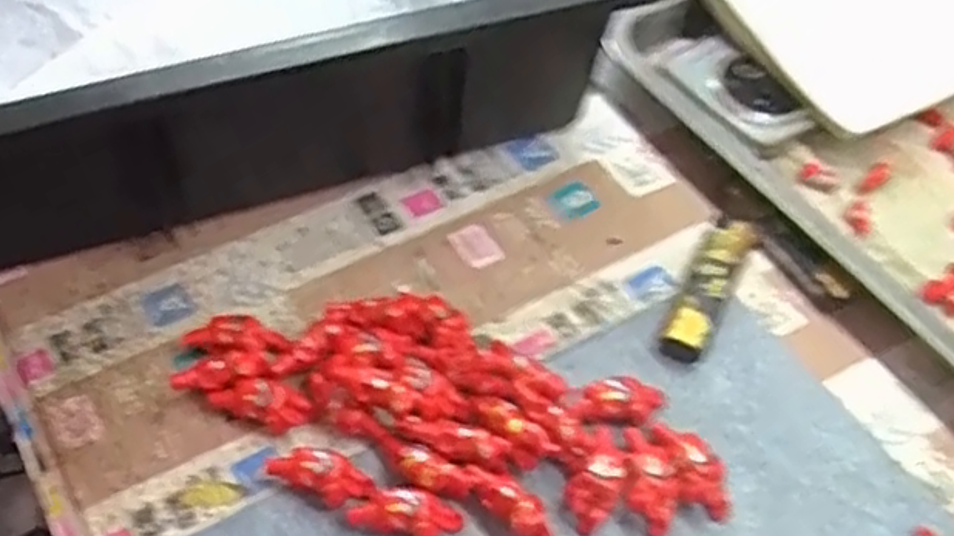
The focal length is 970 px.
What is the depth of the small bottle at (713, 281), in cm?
41.7
